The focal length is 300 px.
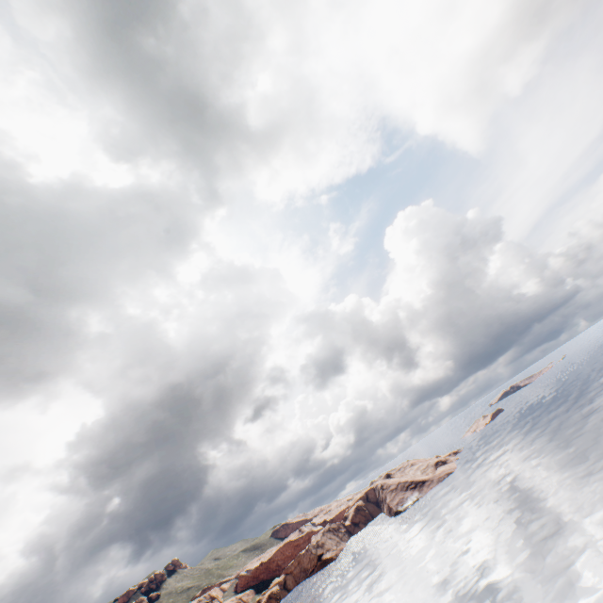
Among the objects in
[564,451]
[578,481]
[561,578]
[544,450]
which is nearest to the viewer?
[561,578]

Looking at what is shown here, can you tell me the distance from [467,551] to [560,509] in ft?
54.0

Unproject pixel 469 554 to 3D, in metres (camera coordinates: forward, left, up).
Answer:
(49.56, -27.65, -41.59)

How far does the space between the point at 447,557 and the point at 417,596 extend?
384 inches

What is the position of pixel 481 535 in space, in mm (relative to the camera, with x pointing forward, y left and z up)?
(52750, -31568, -40964)

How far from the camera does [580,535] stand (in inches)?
1443

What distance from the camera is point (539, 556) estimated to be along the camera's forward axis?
3800cm

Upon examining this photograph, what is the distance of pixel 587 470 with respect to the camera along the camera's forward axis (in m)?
50.0

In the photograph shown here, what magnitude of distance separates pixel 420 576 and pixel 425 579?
2825mm

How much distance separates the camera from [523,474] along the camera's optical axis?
6650 centimetres

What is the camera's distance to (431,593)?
4628 centimetres

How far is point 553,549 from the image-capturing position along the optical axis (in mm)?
37469

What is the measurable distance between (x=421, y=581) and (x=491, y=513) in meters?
19.3

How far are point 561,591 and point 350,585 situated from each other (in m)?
57.7

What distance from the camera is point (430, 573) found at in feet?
172

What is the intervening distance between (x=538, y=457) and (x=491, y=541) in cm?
3227

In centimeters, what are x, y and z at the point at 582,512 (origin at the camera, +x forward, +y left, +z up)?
(4066, -3792, -2840)

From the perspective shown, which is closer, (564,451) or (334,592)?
(564,451)

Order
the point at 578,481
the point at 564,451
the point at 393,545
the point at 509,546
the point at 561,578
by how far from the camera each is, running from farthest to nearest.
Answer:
1. the point at 393,545
2. the point at 564,451
3. the point at 578,481
4. the point at 509,546
5. the point at 561,578

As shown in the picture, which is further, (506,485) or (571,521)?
(506,485)

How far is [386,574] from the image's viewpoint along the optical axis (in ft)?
210

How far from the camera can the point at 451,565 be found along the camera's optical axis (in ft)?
164

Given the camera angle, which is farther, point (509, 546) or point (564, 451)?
point (564, 451)
